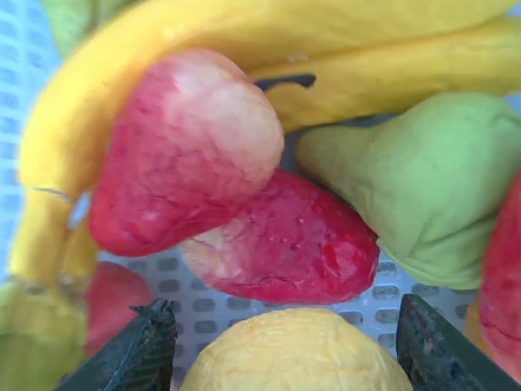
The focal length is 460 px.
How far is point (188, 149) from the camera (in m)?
0.124
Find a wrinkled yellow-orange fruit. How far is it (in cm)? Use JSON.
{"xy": [295, 378], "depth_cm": 7.2}
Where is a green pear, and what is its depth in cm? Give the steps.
Position in the image: (425, 183)
Opposite edges: (372, 228), (502, 99)
Size in pixels = √((502 − 372)² + (228 − 99)²) = 183 px
Actual size ≈ 5.5 cm
Distance = focal length × actual size / size in pixels = 460 × 5.5 / 183 = 13.8 cm
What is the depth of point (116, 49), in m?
0.149
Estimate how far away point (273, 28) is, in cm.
14.7
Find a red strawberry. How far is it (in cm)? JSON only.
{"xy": [183, 148], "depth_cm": 12.4}
